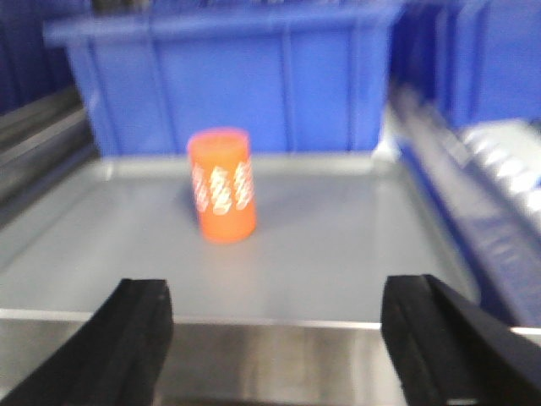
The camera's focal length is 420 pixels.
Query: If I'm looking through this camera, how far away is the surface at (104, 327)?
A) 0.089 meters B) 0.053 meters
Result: A)
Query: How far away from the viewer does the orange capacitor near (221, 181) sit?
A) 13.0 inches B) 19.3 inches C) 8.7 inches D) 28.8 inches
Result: A)
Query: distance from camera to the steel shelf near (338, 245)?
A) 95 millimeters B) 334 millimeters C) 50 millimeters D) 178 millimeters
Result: B)
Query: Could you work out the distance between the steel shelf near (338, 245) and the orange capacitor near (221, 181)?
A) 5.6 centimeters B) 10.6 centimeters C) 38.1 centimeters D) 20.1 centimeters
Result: B)
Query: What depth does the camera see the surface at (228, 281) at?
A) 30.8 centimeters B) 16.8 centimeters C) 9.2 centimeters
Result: A)
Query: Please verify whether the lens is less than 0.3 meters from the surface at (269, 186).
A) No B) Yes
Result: A)
